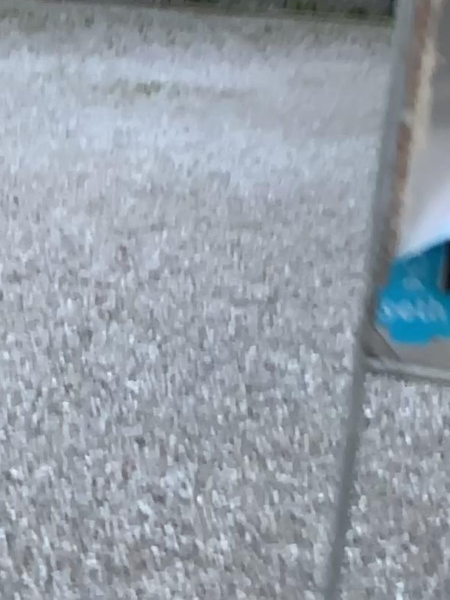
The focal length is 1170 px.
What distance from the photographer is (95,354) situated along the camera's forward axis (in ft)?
13.1

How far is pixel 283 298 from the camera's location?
15.3 ft

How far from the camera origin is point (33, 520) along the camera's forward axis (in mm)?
2943

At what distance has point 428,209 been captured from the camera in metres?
1.40

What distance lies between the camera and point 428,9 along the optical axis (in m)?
1.39

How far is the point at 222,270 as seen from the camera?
16.2 feet

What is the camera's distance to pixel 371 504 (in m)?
3.20

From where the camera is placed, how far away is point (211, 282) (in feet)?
15.8

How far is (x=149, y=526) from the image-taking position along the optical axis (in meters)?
2.98
